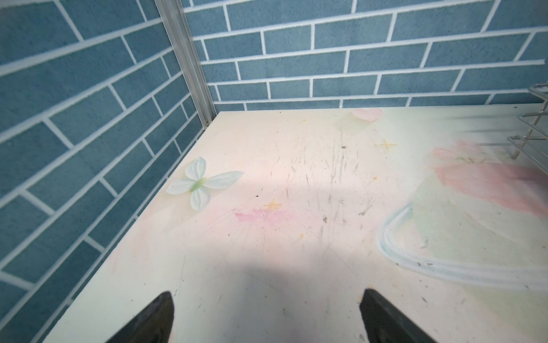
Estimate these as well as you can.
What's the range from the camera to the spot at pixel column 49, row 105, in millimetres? Approximately 231 mm.
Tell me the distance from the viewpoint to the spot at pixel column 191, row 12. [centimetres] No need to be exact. Around 36 cm.
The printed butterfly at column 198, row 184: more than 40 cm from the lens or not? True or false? false
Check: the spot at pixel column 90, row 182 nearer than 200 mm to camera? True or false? false
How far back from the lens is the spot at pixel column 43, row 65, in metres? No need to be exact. Its depth is about 0.22 m.
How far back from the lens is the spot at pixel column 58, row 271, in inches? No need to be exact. 10 in, roughly.
